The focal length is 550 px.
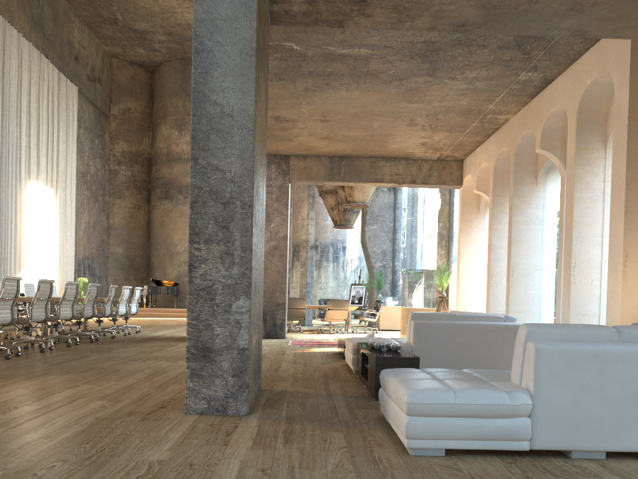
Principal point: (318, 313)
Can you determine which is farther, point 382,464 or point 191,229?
point 191,229

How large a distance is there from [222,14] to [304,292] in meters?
13.9

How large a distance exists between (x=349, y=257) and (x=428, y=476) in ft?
75.8

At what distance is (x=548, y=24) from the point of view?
4738 mm

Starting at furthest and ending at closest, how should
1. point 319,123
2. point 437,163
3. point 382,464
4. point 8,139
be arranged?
point 8,139, point 437,163, point 319,123, point 382,464

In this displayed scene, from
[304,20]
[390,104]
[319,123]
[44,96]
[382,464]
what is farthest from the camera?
[44,96]

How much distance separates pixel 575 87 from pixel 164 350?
6687 millimetres

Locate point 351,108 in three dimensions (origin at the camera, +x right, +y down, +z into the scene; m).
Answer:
(0.50, -3.22, 8.59)

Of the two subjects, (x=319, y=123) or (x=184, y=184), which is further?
(x=184, y=184)

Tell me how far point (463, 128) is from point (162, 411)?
7.69 m

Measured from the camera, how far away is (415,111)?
868 centimetres

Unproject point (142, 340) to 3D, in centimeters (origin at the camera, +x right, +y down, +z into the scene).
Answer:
(-331, 50, 1025)

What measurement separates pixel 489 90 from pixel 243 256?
18.4 feet

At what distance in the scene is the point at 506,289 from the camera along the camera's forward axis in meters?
9.73

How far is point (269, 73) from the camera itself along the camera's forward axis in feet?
24.2

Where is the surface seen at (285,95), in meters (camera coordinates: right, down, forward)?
(-0.50, -3.23, 8.11)

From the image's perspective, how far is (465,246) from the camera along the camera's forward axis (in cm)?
1164

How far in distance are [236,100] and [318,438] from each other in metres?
2.35

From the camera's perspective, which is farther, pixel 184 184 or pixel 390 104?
pixel 184 184

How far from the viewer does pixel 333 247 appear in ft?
82.0

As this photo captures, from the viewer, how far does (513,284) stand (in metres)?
8.76

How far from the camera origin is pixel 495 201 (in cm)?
969

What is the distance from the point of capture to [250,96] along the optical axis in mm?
3790
